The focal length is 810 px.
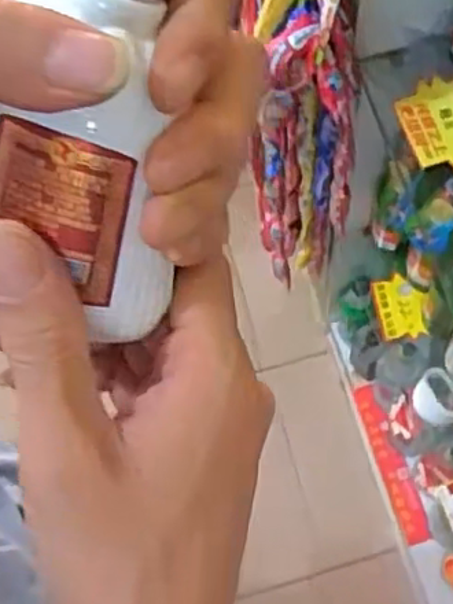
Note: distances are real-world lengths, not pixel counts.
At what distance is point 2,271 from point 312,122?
2.484 feet

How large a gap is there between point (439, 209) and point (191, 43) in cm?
78.8

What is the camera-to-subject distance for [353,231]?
123.0 centimetres

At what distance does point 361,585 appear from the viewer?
1433mm

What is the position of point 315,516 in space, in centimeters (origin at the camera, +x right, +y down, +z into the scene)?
(17.0, 41.2, 150.9)

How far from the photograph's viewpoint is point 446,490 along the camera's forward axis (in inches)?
41.51

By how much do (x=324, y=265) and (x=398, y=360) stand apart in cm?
20.8

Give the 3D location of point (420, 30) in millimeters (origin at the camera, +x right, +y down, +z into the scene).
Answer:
(201, -277, 833)

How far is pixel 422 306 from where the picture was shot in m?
1.127

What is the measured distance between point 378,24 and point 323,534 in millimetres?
980

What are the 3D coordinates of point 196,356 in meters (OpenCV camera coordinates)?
(-0.009, 0.017, 0.246)

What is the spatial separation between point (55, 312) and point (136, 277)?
0.032 meters

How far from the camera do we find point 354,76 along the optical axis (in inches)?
31.49

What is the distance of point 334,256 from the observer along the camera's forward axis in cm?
131.6

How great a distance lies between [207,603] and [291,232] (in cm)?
116.9

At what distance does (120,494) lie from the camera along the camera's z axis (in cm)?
22.2

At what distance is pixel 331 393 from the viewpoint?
1.547 meters

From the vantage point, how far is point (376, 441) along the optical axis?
1.472m
